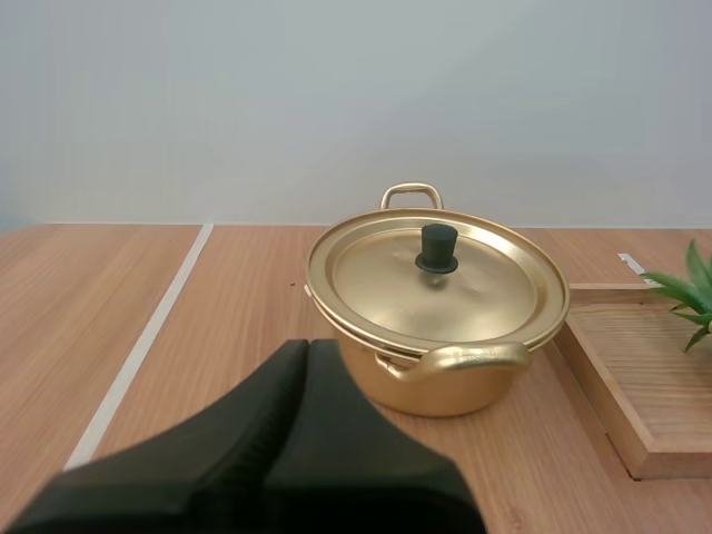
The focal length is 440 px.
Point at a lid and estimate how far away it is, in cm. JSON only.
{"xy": [418, 280], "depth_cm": 27.5}
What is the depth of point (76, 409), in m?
0.27
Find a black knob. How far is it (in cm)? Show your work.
Position in the image: (438, 238)
Endpoints: (436, 224), (436, 273)
Size in pixels = 273 − 224 = 49 px
Real size ≈ 3.2 cm
Distance from the camera = focal length × real size ÷ size in pixels = 440 × 3.2 ÷ 49 = 28.7 cm
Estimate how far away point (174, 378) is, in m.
0.30
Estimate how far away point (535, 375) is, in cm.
31.0
